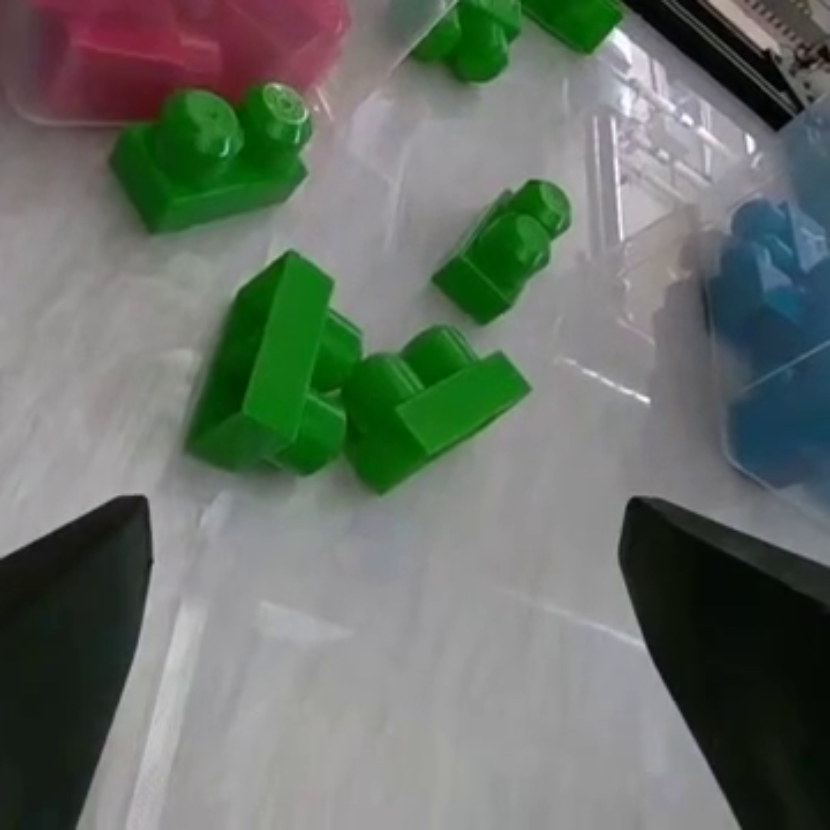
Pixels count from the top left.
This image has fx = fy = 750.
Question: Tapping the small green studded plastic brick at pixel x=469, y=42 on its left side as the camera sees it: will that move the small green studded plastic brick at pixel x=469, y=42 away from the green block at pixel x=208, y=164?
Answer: Yes

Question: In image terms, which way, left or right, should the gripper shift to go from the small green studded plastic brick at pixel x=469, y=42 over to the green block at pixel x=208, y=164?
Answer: Left

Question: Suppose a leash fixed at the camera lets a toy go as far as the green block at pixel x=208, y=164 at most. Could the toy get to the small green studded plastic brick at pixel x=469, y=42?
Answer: No

